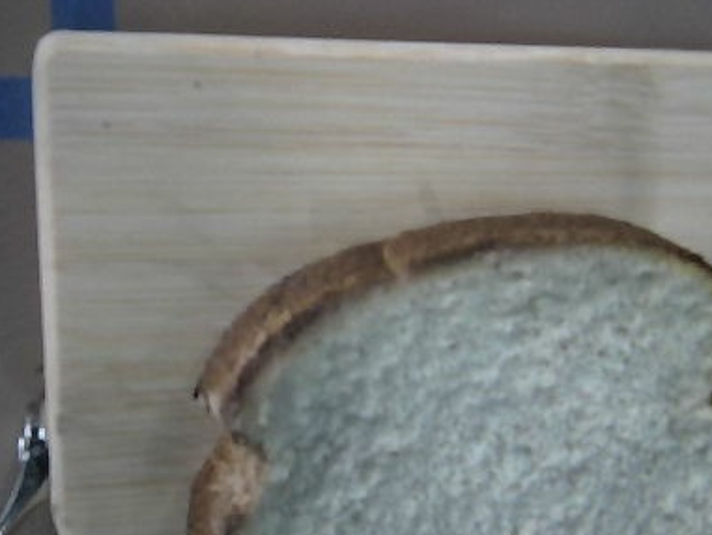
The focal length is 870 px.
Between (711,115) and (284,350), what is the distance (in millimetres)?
86

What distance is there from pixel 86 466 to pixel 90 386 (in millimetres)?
15

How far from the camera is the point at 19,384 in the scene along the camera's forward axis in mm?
149

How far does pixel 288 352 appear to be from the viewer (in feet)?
0.44

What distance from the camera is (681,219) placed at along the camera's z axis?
164mm

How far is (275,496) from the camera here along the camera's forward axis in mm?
139

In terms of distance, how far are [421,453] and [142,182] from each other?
0.06 metres

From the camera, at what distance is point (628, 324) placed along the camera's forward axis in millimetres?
150

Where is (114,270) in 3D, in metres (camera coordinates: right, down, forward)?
(-0.038, 0.000, 0.135)

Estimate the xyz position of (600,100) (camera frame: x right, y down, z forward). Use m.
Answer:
(0.041, -0.028, 0.153)

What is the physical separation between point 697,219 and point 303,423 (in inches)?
3.23

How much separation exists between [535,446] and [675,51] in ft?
0.25

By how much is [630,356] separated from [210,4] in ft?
0.30

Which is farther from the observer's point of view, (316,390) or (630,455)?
(630,455)

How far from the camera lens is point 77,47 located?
0.418 feet

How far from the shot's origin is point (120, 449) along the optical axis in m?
0.14

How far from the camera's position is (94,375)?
13.8 centimetres

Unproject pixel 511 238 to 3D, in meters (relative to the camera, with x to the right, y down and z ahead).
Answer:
(0.024, -0.004, 0.140)

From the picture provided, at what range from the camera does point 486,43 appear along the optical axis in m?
0.16
